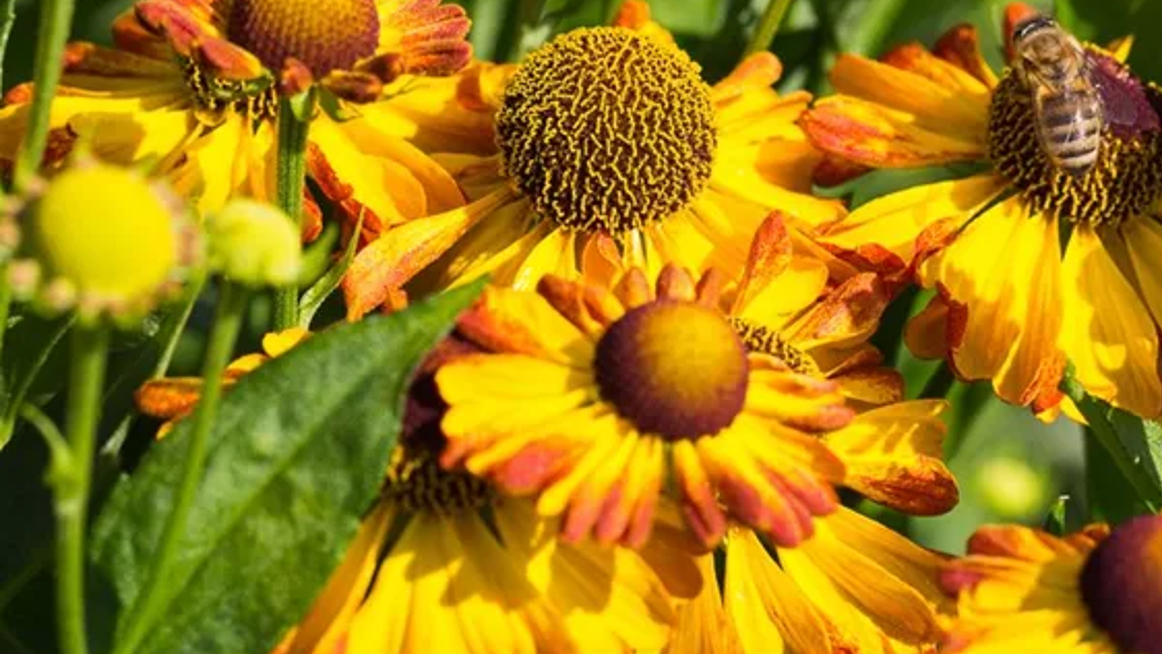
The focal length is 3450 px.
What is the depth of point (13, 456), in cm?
28.4
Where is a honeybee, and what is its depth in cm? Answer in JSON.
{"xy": [1059, 94], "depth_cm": 30.2}
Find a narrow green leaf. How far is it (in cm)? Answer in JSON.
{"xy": [263, 501], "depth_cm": 25.5}
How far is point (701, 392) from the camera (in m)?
0.256
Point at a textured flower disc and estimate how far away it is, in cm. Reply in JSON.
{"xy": [606, 129], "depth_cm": 29.3}
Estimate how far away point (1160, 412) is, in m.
0.295
